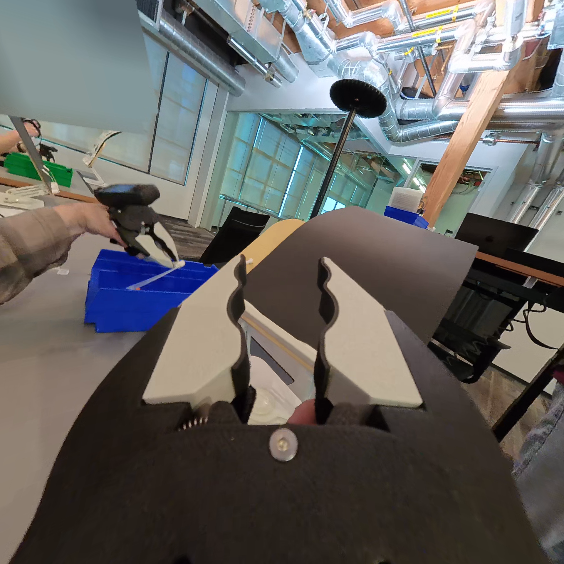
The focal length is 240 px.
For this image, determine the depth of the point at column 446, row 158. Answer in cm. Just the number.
220.6

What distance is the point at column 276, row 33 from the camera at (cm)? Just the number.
297.7

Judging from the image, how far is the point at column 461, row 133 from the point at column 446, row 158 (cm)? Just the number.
21.8

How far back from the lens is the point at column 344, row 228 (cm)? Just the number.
48.5

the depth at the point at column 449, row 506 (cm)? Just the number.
4.2

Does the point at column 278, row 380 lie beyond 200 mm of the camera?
yes

